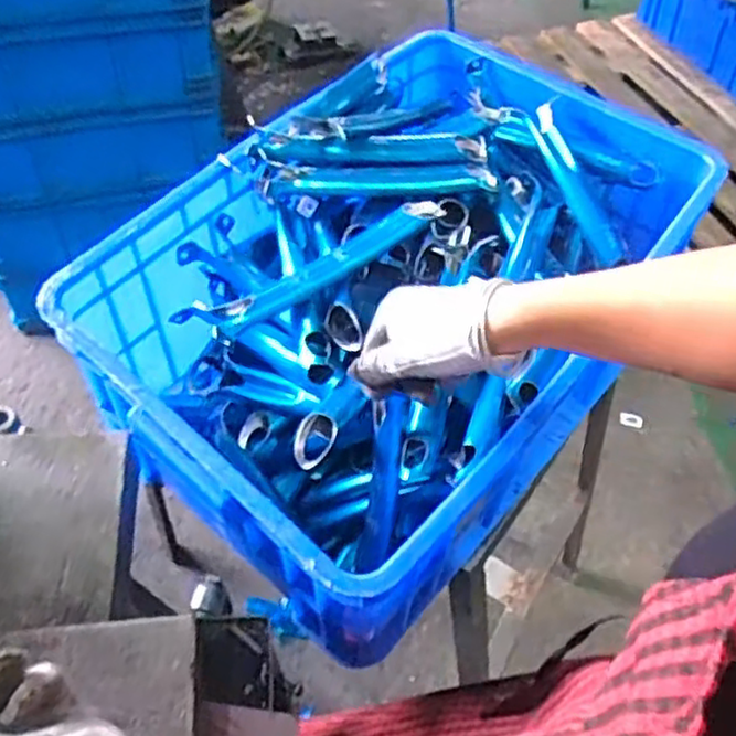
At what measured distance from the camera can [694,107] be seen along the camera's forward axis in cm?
192.8

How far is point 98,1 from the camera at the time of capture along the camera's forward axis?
120.3 cm

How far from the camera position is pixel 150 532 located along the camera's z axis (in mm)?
1310

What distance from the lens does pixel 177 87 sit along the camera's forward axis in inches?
52.74

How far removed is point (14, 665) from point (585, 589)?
111.8 cm

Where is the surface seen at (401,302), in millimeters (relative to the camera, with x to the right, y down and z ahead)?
(22, -43, 515)

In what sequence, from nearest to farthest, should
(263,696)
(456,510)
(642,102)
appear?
(456,510) → (263,696) → (642,102)

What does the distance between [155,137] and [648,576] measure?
3.798 ft

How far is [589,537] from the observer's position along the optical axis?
1347mm

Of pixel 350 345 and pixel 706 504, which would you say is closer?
pixel 350 345

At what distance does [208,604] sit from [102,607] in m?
0.169

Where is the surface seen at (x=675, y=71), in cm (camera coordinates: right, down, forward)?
(79.8, -76.9, 199.3)

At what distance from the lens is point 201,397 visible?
68.8cm

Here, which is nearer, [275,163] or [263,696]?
[263,696]

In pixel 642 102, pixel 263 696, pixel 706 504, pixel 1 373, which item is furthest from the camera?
pixel 642 102

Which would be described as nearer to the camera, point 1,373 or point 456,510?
point 456,510

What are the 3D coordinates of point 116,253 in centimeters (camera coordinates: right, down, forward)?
(-20.0, -9.1, 62.6)

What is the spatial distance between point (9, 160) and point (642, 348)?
1.238m

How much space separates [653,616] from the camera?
0.865 feet

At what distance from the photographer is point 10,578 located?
51.1cm

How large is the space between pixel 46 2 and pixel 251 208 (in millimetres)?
732

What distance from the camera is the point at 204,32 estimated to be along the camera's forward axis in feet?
4.215

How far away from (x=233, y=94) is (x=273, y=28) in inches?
15.91
